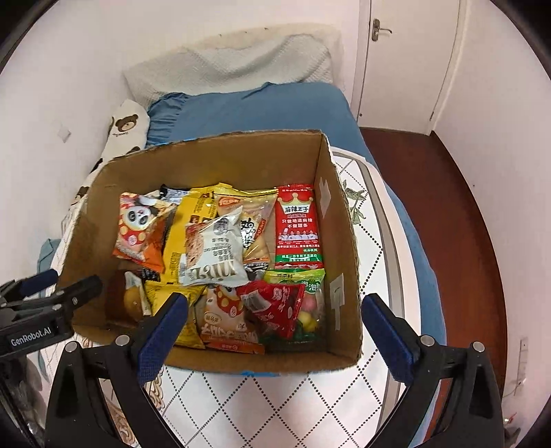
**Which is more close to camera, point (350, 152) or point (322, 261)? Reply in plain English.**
Looking at point (350, 152) and point (322, 261), the camera sits closer to point (322, 261).

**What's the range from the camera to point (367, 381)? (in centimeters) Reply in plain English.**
The camera sees point (367, 381) at a depth of 19.1 centimeters.

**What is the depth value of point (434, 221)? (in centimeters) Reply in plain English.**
Looking through the camera, point (434, 221) is about 111.2 centimeters away.

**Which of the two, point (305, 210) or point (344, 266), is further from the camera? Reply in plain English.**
Of point (305, 210) and point (344, 266), the more distant from the viewpoint is point (305, 210).

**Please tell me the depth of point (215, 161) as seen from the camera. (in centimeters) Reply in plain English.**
The distance from the camera to point (215, 161) comes out to 26.6 centimeters.

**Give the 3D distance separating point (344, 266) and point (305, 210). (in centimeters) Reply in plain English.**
The distance from point (344, 266) to point (305, 210) is 12.2 centimeters.

